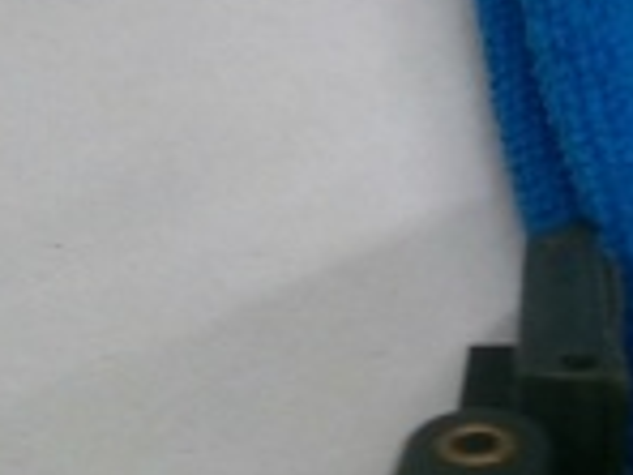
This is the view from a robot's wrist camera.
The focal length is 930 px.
Hey, which is nearer the camera, the point at (408, 412) or the point at (541, 271)?
point at (541, 271)
What depth does the camera see the point at (553, 160) at? Give it in cm. Round it.
12
Compute the depth of the point at (549, 23) in camera coordinates. Give it in cm. Round it.
13
Kindly provide the distance between the point at (408, 412) and the point at (549, 23). Give it in cm. Round it.
6
